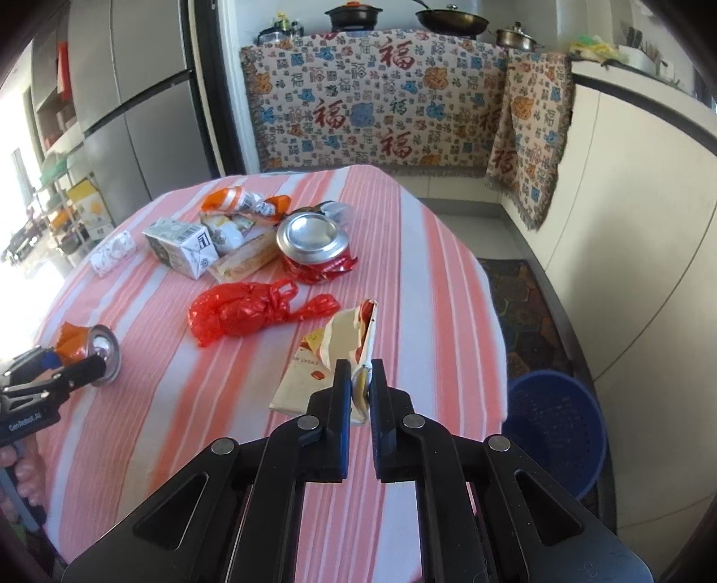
<question>Could you work out the distance between the surface at x=559, y=314 and the surface at x=304, y=168?
(1) 204.4 centimetres
(2) 714.4 centimetres
(3) 109.3 centimetres
(4) 382.1 centimetres</question>
<answer>3</answer>
<question>How far is the surface at x=545, y=318 from me, looking through this camera?
(1) 140.4 centimetres
(2) 79.3 centimetres</question>
<answer>2</answer>
<question>Report the depth value at the surface at x=429, y=190.
(1) 176.6 centimetres
(2) 284.6 centimetres
(3) 109.6 centimetres</question>
<answer>3</answer>
<question>Distance, the surface at x=239, y=181 to the surface at x=429, y=190?
(1) 42.2 centimetres
(2) 87.1 centimetres
(3) 20.5 centimetres</question>
<answer>2</answer>
<question>Please report the distance between the lens and the surface at x=304, y=168.
(1) 63.6 centimetres
(2) 39.6 centimetres
(3) 164.4 centimetres
(4) 102.3 centimetres</question>
<answer>4</answer>
<question>I want the depth gap: how far behind the surface at x=239, y=181 is the surface at x=526, y=98?
(1) 24.8 centimetres
(2) 15.6 centimetres</question>
<answer>2</answer>
